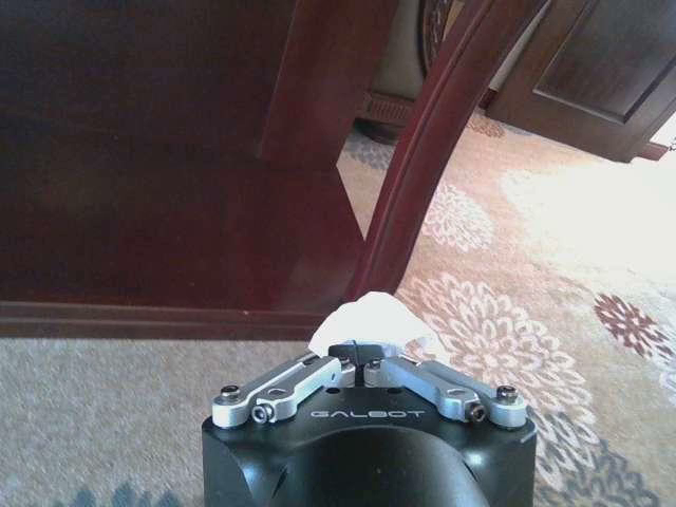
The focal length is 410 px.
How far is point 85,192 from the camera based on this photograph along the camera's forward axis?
64.4 centimetres

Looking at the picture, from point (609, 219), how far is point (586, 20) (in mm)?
822

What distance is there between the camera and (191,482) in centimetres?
47.7

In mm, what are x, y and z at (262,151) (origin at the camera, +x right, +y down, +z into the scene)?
(-151, -219, 867)

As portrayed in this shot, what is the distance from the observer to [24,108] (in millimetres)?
698

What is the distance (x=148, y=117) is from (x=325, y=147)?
35.5cm

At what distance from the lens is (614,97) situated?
185.3 centimetres

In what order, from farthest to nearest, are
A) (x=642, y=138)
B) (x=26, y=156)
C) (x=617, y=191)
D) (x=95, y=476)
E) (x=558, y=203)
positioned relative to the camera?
1. (x=642, y=138)
2. (x=617, y=191)
3. (x=558, y=203)
4. (x=26, y=156)
5. (x=95, y=476)

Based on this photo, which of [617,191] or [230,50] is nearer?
[230,50]

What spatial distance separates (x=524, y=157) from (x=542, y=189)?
0.767ft

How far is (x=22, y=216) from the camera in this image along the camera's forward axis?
0.577 metres

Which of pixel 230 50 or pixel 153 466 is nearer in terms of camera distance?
pixel 153 466

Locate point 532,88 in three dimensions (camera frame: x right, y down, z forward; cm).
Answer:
(87.5, -73.9, 180.7)

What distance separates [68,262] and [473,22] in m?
0.574

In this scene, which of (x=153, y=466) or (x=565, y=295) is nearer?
(x=153, y=466)

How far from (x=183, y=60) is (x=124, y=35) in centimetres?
9.5

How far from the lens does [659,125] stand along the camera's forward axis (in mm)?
1975

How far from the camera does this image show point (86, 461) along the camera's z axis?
1.501 ft

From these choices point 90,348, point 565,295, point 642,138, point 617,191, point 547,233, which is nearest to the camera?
point 90,348

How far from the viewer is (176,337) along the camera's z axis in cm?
59.3

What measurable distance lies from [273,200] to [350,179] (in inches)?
13.23

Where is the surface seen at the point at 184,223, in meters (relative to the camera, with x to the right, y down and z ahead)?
(-0.245, -0.053, 0.672)

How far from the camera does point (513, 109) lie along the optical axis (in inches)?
73.32
